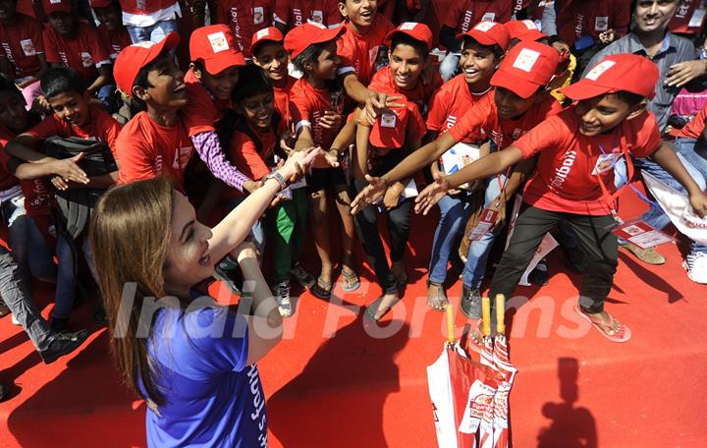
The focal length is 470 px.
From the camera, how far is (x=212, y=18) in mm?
4574

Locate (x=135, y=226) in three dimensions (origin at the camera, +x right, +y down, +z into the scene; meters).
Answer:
(-0.56, 0.01, 1.20)

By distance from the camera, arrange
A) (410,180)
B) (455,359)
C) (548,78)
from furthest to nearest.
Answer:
(410,180) → (548,78) → (455,359)

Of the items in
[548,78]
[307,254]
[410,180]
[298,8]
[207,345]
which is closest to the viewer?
[207,345]

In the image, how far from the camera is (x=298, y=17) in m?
4.24

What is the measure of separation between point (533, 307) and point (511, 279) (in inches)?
18.9

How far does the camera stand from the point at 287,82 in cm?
302

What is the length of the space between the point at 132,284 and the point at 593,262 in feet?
8.00

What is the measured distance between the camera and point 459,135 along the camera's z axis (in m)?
2.60

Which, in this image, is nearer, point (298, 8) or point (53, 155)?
point (53, 155)

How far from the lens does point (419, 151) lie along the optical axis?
2.52 m

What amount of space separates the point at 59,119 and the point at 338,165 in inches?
63.5

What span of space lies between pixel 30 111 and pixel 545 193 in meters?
3.06

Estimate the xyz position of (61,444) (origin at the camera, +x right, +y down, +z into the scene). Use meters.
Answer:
(-1.48, 1.12, 2.37)

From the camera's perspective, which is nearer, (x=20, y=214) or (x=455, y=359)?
(x=455, y=359)

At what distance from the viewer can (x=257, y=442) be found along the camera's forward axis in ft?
5.59

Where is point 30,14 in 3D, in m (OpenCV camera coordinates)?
(-2.97, -1.93, 4.32)

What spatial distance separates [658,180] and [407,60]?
1.95m

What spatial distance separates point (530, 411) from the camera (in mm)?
2623

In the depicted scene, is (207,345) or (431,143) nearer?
(207,345)

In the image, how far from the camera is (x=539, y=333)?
9.30 feet

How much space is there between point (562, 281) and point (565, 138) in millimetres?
1319

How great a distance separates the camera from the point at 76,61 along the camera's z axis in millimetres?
4211
